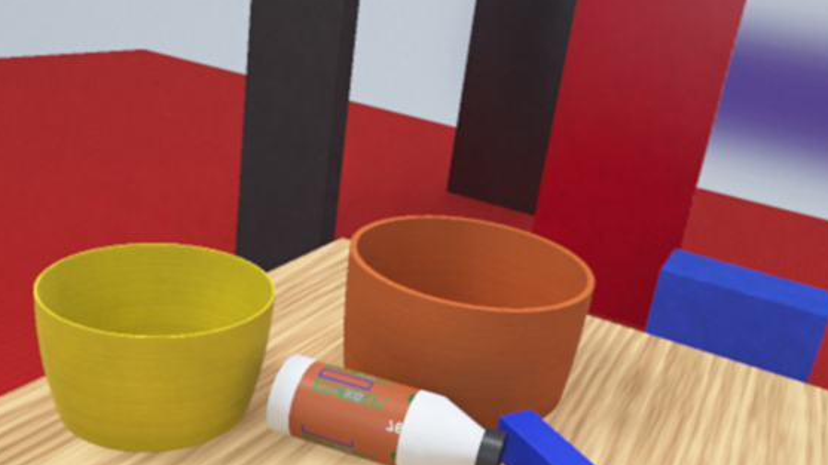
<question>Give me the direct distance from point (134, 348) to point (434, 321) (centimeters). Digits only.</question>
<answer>18.4</answer>
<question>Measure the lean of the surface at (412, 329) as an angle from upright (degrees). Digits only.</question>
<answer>1</answer>
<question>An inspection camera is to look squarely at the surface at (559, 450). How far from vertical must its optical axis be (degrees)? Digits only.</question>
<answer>0</answer>
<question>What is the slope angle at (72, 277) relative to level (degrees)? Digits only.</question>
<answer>87</answer>
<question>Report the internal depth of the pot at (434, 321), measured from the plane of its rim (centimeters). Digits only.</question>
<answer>9.2</answer>
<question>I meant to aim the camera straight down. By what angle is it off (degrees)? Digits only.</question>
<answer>71</answer>
